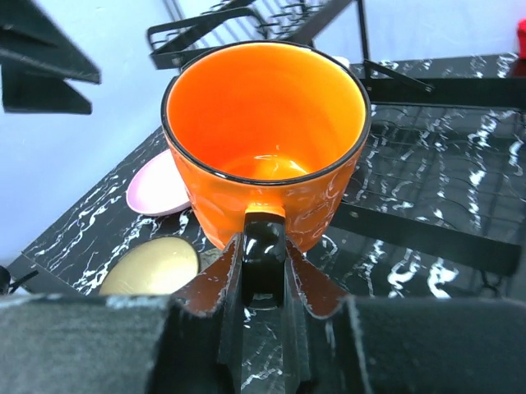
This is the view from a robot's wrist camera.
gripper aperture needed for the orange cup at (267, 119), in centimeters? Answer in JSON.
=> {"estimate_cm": 7}
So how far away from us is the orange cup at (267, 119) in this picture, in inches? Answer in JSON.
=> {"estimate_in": 7}
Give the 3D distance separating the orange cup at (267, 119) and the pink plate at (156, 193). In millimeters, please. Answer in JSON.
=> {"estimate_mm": 483}
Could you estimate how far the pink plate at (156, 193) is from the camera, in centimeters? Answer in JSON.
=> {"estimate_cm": 62}
